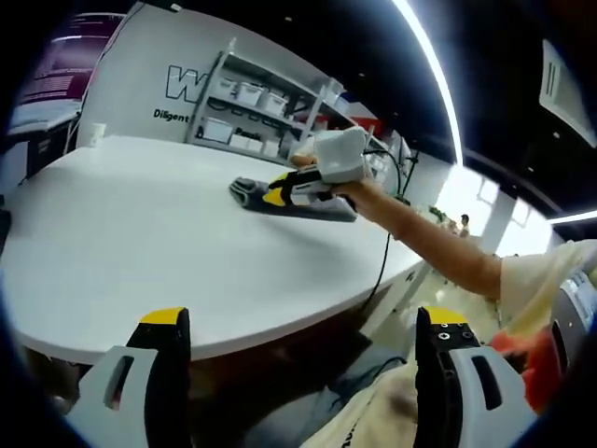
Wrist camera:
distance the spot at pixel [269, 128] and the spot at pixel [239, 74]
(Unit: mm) Just about 1068 millimetres.
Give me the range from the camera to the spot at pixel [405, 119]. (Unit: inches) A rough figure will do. 153 inches or so.
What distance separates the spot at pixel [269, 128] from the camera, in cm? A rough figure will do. Maybe 295 centimetres.
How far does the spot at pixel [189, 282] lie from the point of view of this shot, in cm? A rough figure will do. I'd estimate 16 centimetres.
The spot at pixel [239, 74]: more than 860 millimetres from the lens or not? yes
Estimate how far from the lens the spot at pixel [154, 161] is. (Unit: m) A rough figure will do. I'd say 0.45 metres.
